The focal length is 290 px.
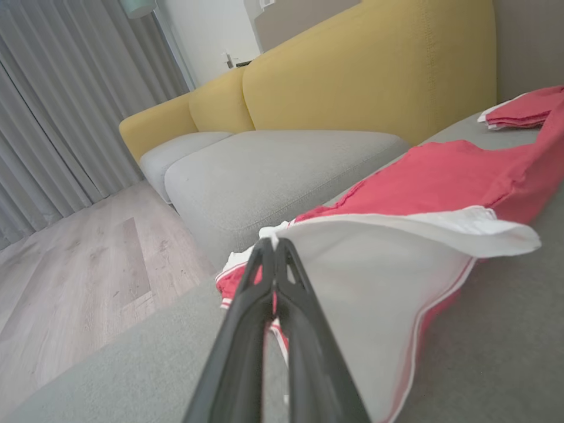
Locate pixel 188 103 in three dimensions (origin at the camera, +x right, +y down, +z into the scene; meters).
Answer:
(-0.829, -0.954, 2.538)

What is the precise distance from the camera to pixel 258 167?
0.795m

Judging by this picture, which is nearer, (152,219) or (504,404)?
(504,404)

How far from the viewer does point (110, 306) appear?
112.9 cm

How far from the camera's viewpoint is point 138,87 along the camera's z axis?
3.111 m

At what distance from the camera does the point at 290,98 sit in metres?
1.226

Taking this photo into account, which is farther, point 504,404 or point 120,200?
point 120,200

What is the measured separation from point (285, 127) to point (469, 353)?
127.4 centimetres

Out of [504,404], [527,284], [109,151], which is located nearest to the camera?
[504,404]

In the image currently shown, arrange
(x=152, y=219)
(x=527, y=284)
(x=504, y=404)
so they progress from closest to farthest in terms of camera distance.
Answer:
(x=504, y=404), (x=527, y=284), (x=152, y=219)

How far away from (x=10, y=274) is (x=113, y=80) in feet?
7.017

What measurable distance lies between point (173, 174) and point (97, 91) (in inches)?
97.31

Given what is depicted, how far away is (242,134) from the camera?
140.3cm

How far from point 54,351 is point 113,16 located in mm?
3261

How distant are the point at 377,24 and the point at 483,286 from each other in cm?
76.9

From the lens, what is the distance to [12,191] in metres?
2.751

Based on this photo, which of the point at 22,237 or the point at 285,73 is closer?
the point at 285,73

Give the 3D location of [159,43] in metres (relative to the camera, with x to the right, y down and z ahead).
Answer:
(-1.340, -1.839, 3.120)

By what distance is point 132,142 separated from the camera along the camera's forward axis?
2516mm

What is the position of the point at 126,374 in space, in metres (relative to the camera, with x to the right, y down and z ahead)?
(-0.162, 0.170, 0.281)

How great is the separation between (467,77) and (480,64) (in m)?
0.065

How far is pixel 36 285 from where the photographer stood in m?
1.586

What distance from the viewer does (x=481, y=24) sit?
73.5 centimetres
